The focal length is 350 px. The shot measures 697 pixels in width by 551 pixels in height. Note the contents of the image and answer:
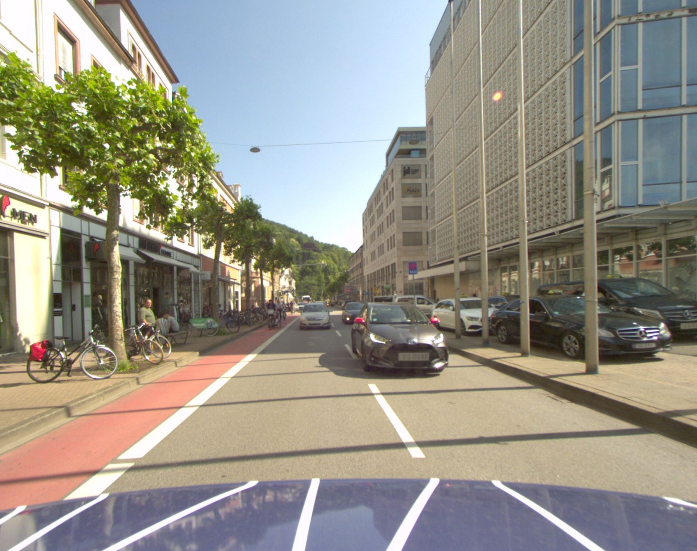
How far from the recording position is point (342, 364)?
893 centimetres

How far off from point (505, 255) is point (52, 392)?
26320 millimetres

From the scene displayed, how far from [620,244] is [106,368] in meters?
21.5

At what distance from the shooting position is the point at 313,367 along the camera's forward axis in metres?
8.61

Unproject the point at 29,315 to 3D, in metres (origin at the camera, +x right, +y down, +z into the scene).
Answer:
(-10.30, 1.26, 10.33)

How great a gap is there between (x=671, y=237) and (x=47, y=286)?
24.0 metres

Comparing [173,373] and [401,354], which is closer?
[401,354]

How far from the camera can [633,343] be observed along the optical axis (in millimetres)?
7756

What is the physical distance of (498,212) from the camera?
27187 mm

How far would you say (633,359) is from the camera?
772cm

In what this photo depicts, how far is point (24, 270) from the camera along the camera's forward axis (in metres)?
10.3

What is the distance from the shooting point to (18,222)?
10237mm

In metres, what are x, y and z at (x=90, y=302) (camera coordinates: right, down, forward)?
(-10.59, 1.10, 13.42)

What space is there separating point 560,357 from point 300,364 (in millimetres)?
6673

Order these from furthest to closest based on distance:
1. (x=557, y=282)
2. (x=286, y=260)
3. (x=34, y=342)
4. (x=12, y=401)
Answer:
1. (x=286, y=260)
2. (x=557, y=282)
3. (x=34, y=342)
4. (x=12, y=401)

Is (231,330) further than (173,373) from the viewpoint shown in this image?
Yes

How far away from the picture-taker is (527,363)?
823 centimetres

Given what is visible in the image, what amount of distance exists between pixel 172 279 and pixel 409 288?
44986mm

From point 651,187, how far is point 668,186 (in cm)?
70

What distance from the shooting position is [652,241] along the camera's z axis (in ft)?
54.5

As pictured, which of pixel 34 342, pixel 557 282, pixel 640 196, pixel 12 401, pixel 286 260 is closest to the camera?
pixel 12 401

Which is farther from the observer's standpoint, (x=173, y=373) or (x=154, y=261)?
(x=154, y=261)

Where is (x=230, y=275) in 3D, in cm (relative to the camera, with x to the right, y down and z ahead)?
(-1190, 7, 3420)
